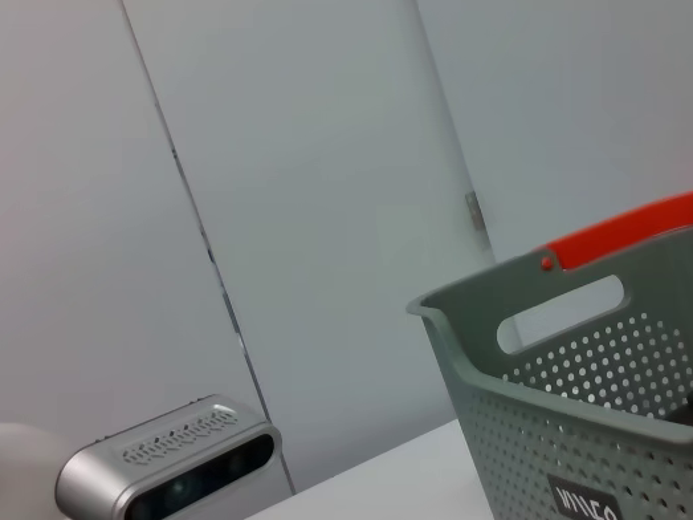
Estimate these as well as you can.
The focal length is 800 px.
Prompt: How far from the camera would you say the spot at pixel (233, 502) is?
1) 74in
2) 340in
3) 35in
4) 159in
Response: 3

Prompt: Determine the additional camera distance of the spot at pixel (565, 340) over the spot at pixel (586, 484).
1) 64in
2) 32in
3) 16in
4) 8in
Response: 4

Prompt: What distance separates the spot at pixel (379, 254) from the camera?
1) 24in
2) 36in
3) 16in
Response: 2

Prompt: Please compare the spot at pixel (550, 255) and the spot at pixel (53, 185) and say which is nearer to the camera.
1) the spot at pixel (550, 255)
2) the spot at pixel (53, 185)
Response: 1

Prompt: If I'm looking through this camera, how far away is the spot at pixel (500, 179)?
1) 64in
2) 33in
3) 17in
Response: 2

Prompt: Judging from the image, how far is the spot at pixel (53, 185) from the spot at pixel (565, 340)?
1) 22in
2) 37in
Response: 1

